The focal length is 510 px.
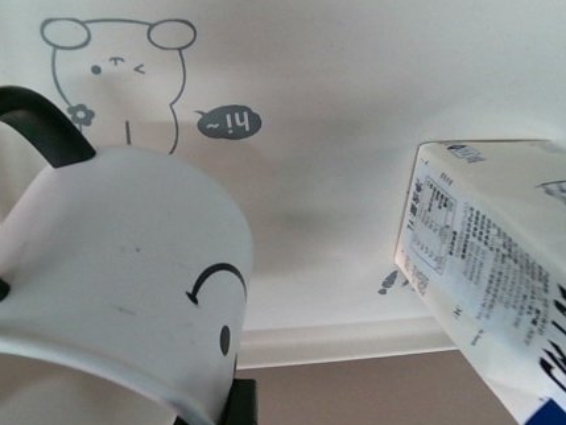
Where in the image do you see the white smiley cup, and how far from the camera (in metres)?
[79, 304], 0.114 metres

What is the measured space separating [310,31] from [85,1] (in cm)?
8.9

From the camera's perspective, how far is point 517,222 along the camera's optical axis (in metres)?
0.186

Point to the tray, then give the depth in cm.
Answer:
(356, 52), 22.1 cm

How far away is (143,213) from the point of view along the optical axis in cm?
14.5

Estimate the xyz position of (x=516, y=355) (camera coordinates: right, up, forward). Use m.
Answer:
(0.088, -0.054, 0.198)

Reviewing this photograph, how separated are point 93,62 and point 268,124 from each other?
7.8 centimetres

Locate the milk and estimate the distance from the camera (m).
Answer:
(541,314), 0.184 m

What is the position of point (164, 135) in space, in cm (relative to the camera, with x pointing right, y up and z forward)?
(-5.2, 3.4, 22.1)

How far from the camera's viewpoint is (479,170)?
0.719 feet

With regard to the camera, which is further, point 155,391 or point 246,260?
point 246,260

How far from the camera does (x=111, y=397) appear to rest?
0.187 metres

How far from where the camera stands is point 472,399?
36.1 cm

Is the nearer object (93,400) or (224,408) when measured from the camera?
(224,408)

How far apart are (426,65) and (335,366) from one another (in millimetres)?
186

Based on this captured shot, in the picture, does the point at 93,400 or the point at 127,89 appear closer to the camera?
the point at 93,400

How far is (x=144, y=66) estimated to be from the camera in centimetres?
20.5

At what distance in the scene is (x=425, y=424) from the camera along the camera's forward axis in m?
0.365

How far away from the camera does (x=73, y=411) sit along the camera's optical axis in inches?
7.04
